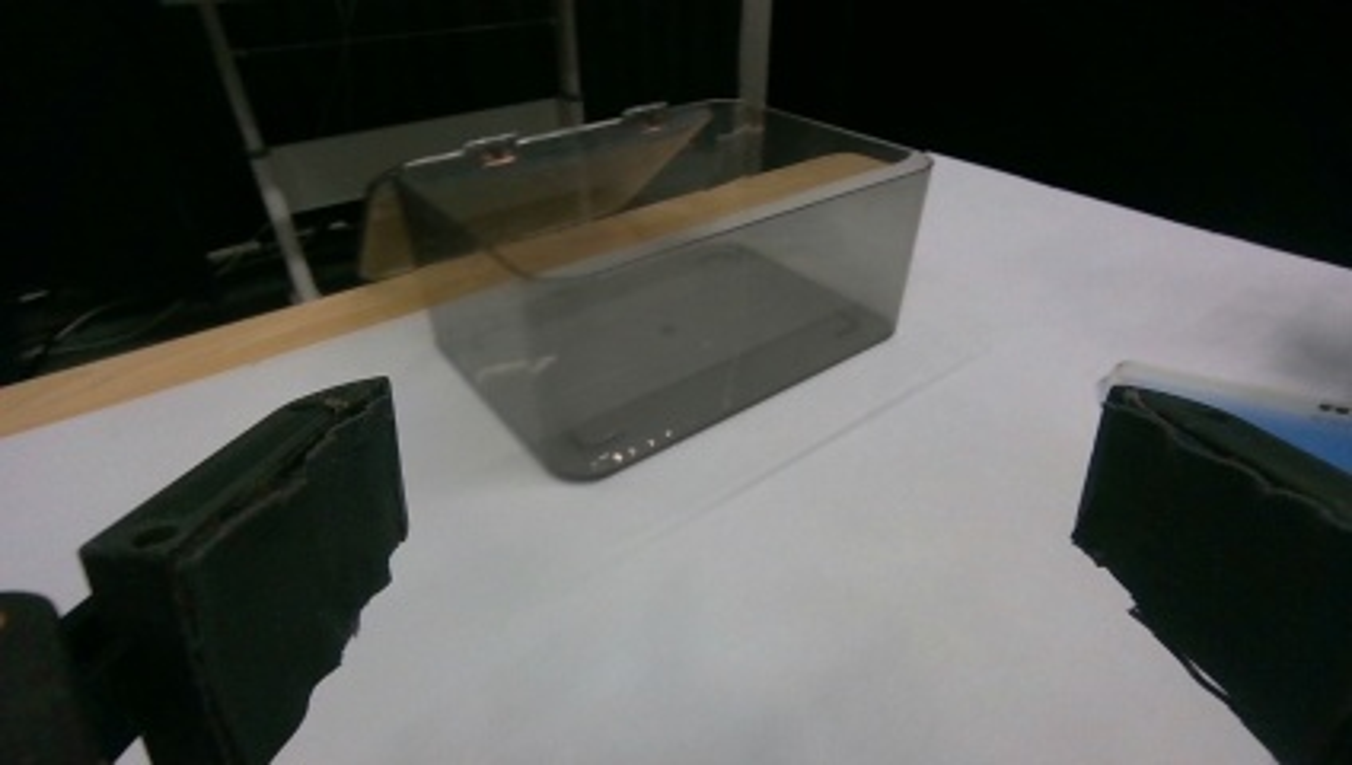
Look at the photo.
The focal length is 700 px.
The distance from the camera to the box at x=655, y=259 is 26 centimetres.
The real width of the box at x=655, y=259 is roughly 26 centimetres.
